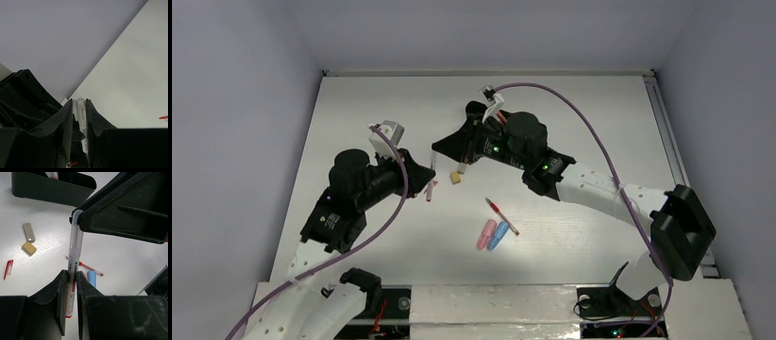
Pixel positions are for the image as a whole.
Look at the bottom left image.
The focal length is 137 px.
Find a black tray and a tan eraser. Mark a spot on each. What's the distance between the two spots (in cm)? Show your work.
Black tray: pixel (52, 191), depth ≈ 39.6 cm
Tan eraser: pixel (29, 248), depth ≈ 36.1 cm
Offset in the image plane ≈ 17.6 cm
Depth offset = 39.6 − 36.1 = 3.5 cm
Straight-line distance = √(offset in the image plane² + depth offset²) = √(17.6² + 3.5²) = 17.9 cm
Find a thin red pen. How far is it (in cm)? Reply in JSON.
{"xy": [91, 269], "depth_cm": 43.7}
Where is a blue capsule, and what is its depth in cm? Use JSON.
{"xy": [91, 278], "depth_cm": 41.6}
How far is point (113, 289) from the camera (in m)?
0.454
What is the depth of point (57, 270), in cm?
38.8
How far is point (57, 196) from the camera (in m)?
0.420
